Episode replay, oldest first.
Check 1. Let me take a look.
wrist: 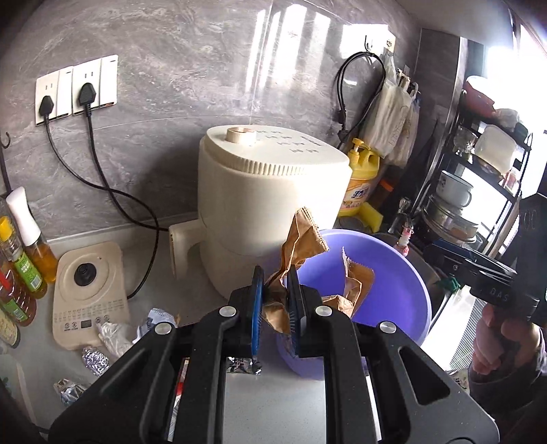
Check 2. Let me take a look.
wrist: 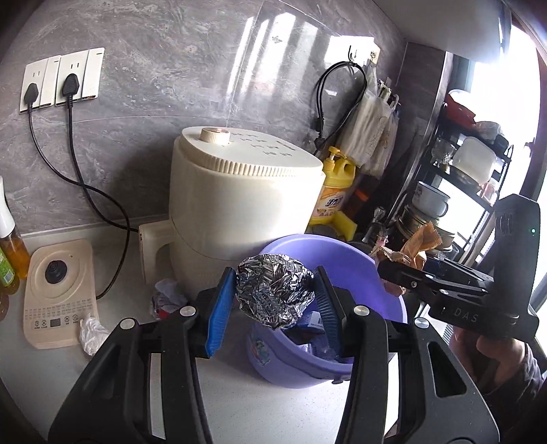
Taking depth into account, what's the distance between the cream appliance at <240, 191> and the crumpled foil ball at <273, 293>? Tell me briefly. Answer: About 12.5 cm apart.
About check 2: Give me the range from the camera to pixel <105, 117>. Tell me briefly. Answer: That's 23.7 cm.
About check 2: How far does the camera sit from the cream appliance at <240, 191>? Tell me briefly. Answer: Around 20.6 cm.
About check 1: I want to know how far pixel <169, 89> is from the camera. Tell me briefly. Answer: The depth is 27.5 cm.
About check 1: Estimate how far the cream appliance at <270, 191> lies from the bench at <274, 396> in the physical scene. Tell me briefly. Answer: The distance is about 28.0 cm.
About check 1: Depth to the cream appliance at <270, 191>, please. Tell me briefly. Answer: The cream appliance at <270, 191> sits about 21.2 cm away.
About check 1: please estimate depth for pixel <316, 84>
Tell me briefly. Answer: 40.1 cm, roughly.
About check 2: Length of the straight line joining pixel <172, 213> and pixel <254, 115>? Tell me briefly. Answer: The distance is about 26.5 cm.
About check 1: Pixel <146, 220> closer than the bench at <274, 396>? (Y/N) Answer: N.
